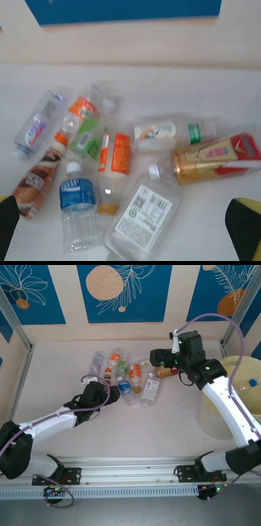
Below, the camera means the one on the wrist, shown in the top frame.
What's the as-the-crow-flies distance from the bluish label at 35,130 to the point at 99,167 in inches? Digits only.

7.2

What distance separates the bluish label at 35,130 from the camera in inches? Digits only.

18.4

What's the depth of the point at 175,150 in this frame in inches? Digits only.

15.0

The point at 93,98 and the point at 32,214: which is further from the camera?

point at 93,98

